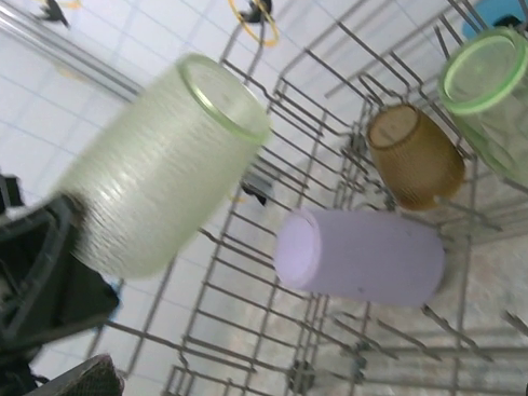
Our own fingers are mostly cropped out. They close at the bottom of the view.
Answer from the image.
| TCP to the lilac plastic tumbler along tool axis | 0.203 m |
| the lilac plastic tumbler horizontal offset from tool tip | 0.033 m to the right |
